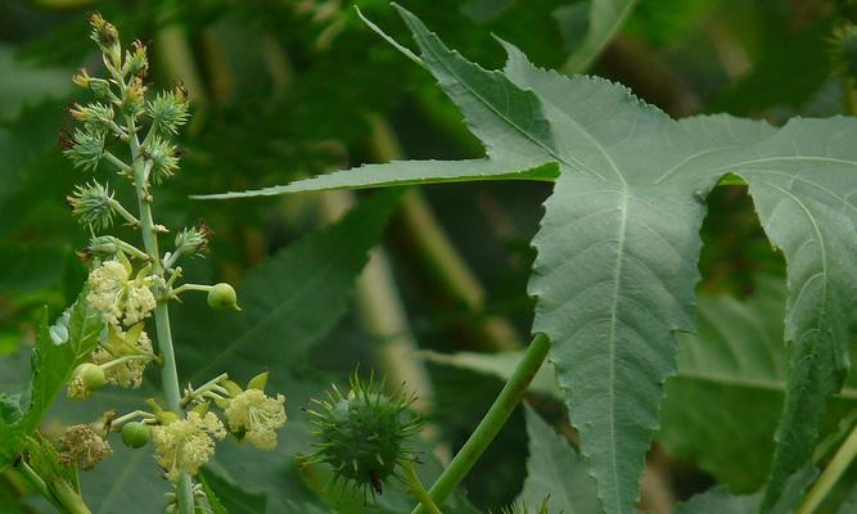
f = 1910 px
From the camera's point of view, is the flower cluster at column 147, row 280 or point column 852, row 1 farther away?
Point column 852, row 1 is the more distant one.

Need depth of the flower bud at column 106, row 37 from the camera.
Close to 40.9 cm.

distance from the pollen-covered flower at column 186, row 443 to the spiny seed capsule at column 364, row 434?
They're about 5.0 cm apart.

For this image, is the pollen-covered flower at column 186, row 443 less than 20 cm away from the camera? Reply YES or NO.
NO

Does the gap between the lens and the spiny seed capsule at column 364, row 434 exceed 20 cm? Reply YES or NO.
YES

